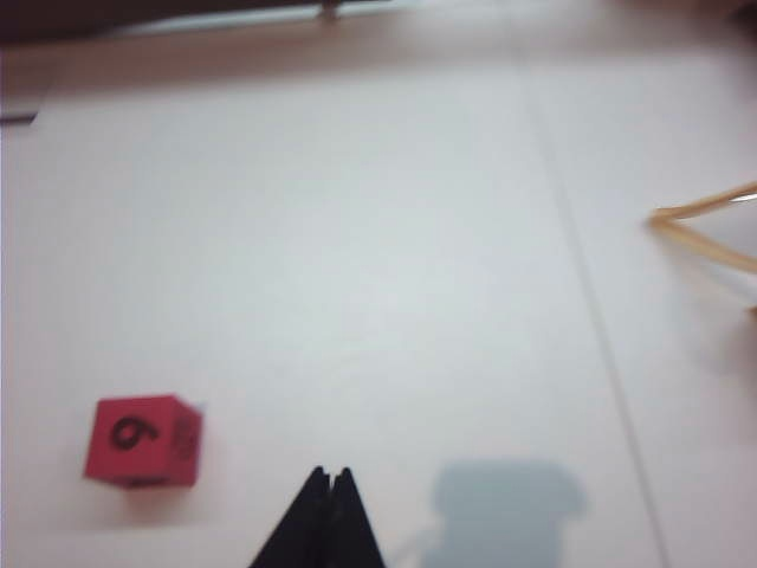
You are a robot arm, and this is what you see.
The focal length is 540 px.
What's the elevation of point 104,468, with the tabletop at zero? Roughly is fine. 5 cm
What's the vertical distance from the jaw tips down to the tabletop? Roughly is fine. 28 cm
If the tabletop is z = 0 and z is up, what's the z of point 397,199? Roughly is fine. 0 cm
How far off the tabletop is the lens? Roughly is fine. 38 cm
